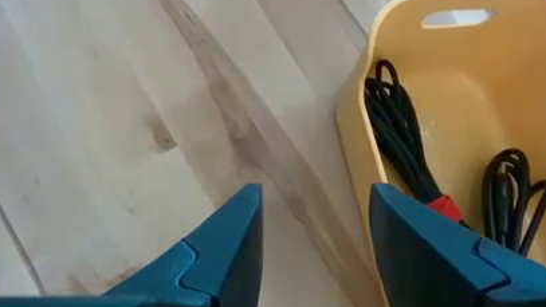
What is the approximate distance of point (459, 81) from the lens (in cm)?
28.7

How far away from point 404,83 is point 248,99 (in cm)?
10.2

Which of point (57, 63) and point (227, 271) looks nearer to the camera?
point (227, 271)

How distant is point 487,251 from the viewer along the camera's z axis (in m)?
0.07

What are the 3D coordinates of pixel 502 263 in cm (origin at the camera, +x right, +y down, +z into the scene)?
(3.6, 1.7, 6.8)

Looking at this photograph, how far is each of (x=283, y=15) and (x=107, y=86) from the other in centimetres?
11.5

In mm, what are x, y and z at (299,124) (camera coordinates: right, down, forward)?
(16, -18, 255)

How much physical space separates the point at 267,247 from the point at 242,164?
46mm

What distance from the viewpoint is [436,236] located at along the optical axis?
0.258 ft

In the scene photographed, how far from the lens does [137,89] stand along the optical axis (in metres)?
0.24

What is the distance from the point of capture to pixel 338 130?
0.25 meters

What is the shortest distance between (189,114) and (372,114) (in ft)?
0.34

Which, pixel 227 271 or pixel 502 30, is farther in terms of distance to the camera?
pixel 502 30

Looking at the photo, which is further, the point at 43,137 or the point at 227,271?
the point at 43,137

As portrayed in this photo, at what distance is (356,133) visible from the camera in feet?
0.73

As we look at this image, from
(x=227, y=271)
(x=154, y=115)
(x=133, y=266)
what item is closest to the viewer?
(x=227, y=271)

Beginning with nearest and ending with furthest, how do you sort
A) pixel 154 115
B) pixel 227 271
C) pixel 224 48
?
pixel 227 271
pixel 154 115
pixel 224 48

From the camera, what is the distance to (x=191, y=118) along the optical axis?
0.24 metres

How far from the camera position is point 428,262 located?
0.08 m

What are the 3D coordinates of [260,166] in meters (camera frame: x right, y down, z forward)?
(-0.006, 0.007, 0.242)

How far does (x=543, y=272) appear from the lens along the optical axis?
0.07m

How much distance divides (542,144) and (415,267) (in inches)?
8.94

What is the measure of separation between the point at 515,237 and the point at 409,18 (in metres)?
0.14
